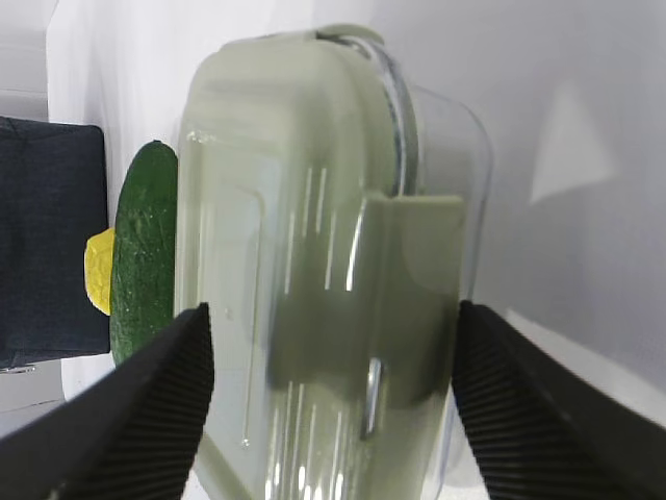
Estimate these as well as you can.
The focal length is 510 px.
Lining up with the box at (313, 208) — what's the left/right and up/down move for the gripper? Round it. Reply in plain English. Pointing the fingers straight at the box at (313, 208) calls for a shift of 0 cm to the left and 3 cm up.
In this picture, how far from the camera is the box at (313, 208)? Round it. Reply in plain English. Relative to the camera, the box at (313, 208) sits at a depth of 11 cm.
